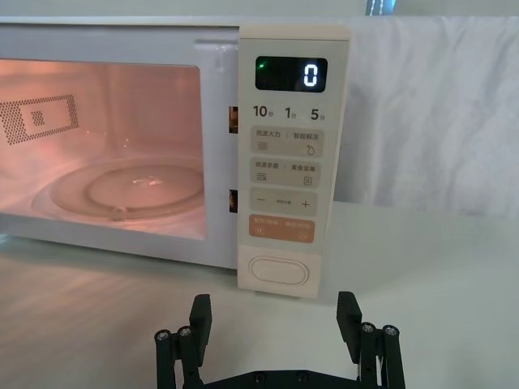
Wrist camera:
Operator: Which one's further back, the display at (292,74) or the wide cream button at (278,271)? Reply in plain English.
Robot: Looking at the display at (292,74) and the wide cream button at (278,271), the one further back is the wide cream button.
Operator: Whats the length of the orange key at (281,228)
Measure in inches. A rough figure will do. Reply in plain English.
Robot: The actual length of the orange key at (281,228) is close to 2 inches.
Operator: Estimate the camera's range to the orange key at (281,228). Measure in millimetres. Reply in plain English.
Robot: Seen from the camera, the orange key at (281,228) lies at a depth of 286 millimetres.
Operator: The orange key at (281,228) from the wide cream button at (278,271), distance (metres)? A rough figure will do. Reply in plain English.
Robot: The Euclidean distance from the orange key at (281,228) to the wide cream button at (278,271) measures 0.05 metres.
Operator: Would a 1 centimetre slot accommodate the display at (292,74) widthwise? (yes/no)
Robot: no
